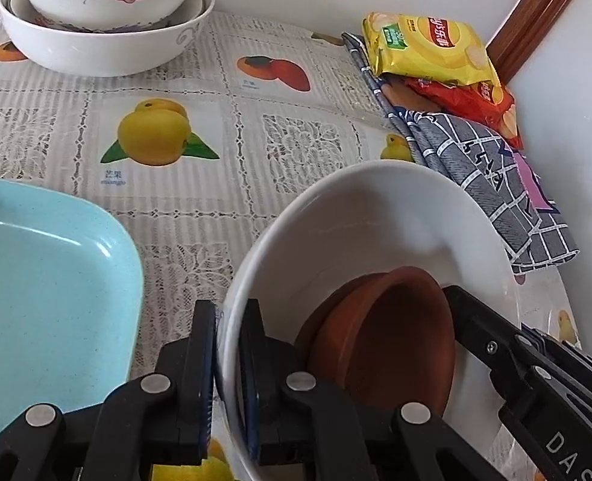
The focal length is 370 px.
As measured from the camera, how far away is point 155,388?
0.244 feet

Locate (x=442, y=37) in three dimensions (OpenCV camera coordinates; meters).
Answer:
(0.207, -0.258, 0.411)

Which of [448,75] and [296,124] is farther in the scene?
[448,75]

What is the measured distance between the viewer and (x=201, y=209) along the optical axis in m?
0.247

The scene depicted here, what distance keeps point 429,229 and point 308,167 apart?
0.180 metres

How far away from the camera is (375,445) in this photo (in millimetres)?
72

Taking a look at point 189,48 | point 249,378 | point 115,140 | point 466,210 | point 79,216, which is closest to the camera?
point 249,378

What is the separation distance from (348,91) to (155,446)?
416 mm

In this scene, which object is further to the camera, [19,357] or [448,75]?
[448,75]

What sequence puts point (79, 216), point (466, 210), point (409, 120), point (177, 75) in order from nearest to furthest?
1. point (466, 210)
2. point (79, 216)
3. point (177, 75)
4. point (409, 120)

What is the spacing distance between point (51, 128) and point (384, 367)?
262 millimetres

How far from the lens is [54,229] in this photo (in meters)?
0.174

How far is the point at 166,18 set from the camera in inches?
9.91

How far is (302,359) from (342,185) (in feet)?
0.187

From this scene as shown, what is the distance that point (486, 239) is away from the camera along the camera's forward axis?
5.55 inches

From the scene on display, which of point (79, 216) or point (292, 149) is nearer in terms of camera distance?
point (79, 216)

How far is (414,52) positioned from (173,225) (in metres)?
0.363

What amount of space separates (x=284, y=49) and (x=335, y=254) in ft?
1.144

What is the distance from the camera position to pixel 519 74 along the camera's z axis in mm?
589

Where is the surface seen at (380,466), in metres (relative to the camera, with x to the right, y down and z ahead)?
(0.022, 0.052, 0.074)

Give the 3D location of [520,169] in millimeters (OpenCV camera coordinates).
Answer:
(314, -89, 438)

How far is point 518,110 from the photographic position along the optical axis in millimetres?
610

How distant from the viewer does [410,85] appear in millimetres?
460
